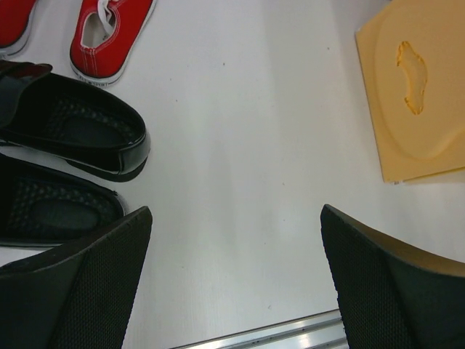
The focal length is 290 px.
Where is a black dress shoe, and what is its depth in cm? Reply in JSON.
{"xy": [59, 115], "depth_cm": 32.5}
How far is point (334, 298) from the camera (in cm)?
46.0
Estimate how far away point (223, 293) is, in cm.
38.9
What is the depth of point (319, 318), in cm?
43.9
